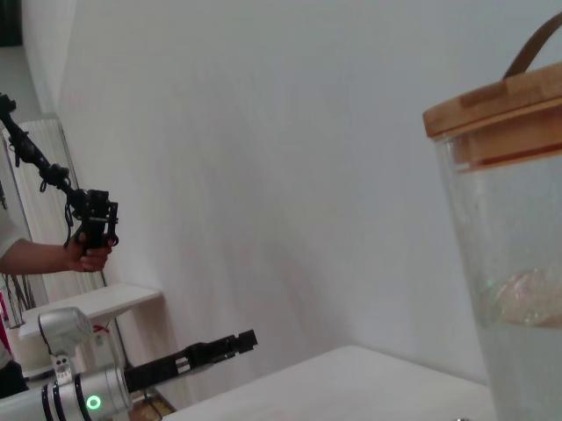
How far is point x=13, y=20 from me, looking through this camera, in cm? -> Around 306.2 centimetres
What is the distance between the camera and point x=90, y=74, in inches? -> Around 82.0 inches
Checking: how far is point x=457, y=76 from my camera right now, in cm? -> Around 60.6 centimetres
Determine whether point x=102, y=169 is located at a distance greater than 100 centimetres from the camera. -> Yes
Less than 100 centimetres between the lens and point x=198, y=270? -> No
